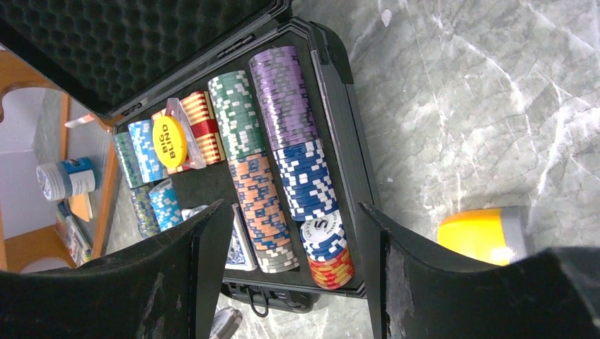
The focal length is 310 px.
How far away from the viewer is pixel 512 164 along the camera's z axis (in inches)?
7.82

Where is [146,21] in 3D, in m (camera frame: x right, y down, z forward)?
(-0.144, -0.133, 0.275)

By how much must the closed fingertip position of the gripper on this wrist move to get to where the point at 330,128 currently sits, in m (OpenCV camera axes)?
(0.022, -0.046, 0.062)

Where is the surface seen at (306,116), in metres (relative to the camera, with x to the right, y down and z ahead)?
(0.001, -0.036, 0.214)

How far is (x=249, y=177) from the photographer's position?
0.25m

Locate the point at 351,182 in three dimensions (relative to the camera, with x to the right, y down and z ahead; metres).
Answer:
(0.032, 0.010, 0.218)

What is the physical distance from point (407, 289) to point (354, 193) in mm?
148

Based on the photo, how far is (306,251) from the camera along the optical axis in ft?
0.79

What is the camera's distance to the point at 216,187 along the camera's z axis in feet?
0.98

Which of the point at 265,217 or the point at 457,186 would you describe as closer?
the point at 457,186

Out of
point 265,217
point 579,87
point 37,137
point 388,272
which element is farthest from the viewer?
point 37,137

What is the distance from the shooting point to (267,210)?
248mm

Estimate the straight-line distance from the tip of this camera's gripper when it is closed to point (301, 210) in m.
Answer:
0.07

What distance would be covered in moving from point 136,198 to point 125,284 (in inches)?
14.07

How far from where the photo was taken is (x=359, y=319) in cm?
30.3

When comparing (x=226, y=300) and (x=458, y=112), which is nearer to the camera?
(x=458, y=112)

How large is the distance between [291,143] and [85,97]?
0.32 m

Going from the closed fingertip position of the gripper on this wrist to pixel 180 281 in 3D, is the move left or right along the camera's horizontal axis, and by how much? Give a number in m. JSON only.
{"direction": "left", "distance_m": 0.030}

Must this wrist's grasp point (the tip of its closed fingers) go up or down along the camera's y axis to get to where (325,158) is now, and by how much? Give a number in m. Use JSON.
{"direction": "up", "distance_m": 0.025}

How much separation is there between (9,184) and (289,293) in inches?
33.19

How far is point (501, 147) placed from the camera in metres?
0.20

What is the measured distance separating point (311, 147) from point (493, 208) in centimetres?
13.0

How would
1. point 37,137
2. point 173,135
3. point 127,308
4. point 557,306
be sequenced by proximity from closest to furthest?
point 557,306
point 127,308
point 173,135
point 37,137

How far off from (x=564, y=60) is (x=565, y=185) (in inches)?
2.91

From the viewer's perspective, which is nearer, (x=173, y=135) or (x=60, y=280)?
(x=60, y=280)

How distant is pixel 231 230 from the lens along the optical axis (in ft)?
0.48

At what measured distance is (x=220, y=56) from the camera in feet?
0.83
